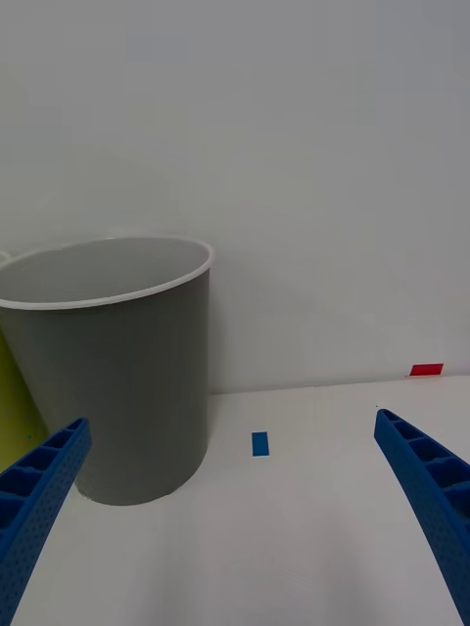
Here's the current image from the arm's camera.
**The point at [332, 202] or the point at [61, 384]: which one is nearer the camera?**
the point at [61, 384]

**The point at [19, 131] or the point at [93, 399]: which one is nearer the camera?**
the point at [93, 399]

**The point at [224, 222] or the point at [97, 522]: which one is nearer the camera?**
the point at [97, 522]

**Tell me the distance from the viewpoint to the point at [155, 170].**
16.6 inches

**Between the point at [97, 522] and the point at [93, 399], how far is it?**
5.6 inches

